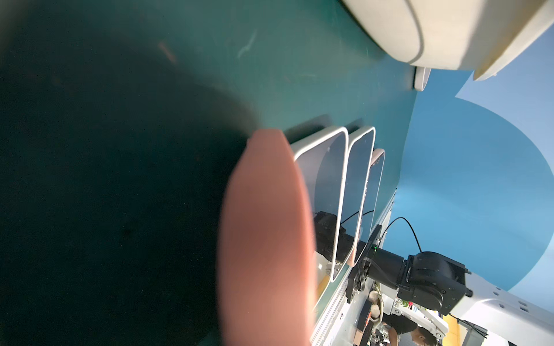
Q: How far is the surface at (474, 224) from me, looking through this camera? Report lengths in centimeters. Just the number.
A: 52.8
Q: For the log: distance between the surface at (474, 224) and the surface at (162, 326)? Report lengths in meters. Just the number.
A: 0.747
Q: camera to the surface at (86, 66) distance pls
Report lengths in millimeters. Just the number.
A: 40
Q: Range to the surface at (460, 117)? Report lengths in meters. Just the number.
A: 0.467
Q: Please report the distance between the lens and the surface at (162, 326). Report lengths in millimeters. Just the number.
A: 71
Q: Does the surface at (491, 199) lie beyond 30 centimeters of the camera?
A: yes
